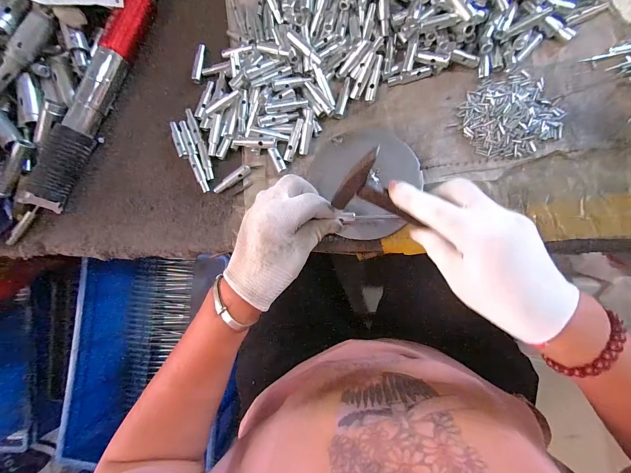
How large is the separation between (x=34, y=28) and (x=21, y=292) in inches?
22.43

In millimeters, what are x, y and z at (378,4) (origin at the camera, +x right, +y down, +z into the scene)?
(70, -256, 315)

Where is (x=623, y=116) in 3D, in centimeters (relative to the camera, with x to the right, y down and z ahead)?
(33.0, -12.9, 30.6)

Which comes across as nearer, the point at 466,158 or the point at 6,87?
the point at 466,158

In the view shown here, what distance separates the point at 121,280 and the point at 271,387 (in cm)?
43.0

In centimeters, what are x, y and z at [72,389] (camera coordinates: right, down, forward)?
(-45.8, 28.8, 53.9)

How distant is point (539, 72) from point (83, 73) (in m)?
0.54

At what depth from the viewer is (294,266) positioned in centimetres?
27.7

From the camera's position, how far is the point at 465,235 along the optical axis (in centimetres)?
21.3

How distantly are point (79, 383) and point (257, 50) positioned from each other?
2.181 feet

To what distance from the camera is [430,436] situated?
0.23 metres

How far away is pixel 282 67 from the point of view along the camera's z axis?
0.33 meters

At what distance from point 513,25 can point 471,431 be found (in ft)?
1.33

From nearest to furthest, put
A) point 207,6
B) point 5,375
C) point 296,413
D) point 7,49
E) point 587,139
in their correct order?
point 296,413, point 587,139, point 7,49, point 207,6, point 5,375

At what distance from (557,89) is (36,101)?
0.64 m

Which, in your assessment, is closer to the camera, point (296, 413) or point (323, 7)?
point (296, 413)

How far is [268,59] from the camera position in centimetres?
33.2

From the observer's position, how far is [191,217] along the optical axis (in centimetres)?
71.1

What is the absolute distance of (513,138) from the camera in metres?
0.31

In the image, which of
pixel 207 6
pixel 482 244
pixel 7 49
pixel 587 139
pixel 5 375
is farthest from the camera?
pixel 5 375

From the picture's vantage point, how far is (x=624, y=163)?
0.30 meters

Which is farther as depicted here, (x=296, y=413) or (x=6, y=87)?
(x=6, y=87)

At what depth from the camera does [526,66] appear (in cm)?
31.9
